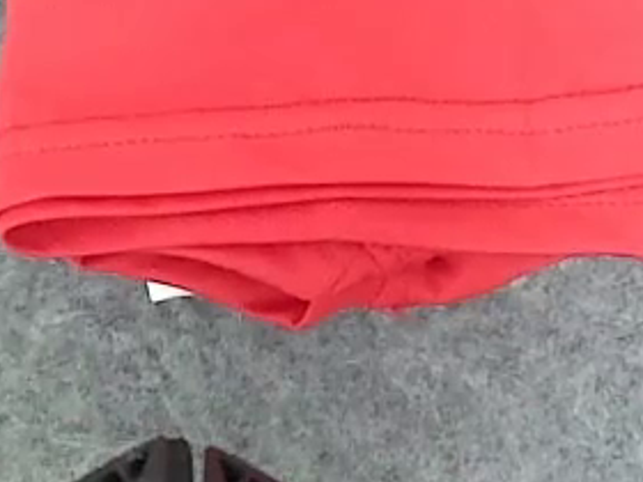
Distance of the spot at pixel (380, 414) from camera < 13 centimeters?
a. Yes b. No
b
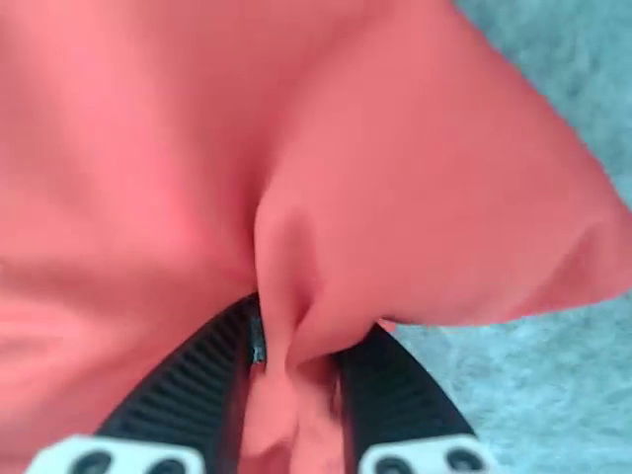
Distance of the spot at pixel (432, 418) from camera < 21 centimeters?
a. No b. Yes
b
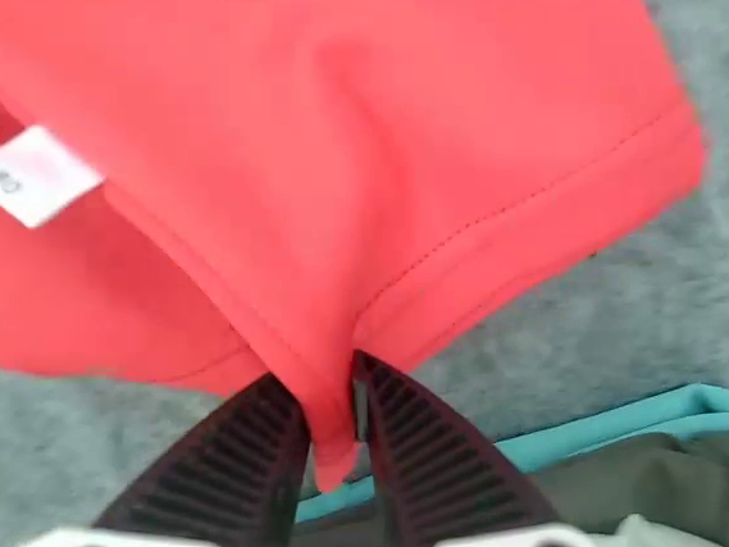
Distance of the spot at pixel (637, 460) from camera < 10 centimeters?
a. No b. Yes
a
